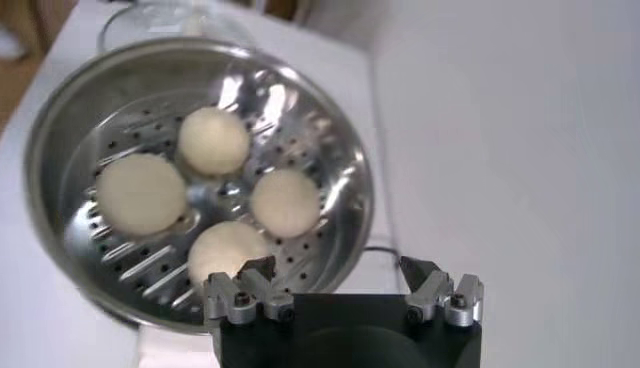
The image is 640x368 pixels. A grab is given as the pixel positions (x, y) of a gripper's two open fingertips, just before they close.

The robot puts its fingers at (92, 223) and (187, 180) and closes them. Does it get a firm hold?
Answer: Yes

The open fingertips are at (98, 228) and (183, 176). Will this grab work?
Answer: Yes

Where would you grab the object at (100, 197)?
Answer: [[86, 204], [193, 193]]

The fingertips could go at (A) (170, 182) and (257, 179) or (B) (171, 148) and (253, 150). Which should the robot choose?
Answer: B

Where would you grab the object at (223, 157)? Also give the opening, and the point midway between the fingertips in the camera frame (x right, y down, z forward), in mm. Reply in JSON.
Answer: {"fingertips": [[171, 135], [254, 155]], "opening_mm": 90, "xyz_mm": [-122, -47, 370]}

